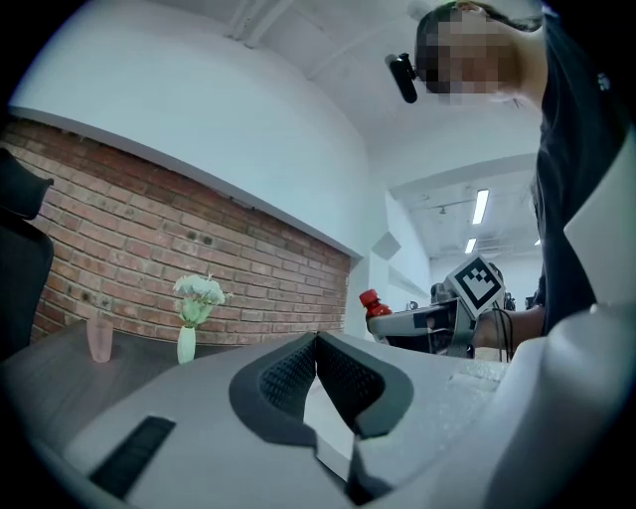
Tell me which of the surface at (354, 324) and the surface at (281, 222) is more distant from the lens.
surface at (354, 324)

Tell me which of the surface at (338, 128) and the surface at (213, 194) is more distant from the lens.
surface at (338, 128)

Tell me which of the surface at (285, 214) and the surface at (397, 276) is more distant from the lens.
surface at (397, 276)

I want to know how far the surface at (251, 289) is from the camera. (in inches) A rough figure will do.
28

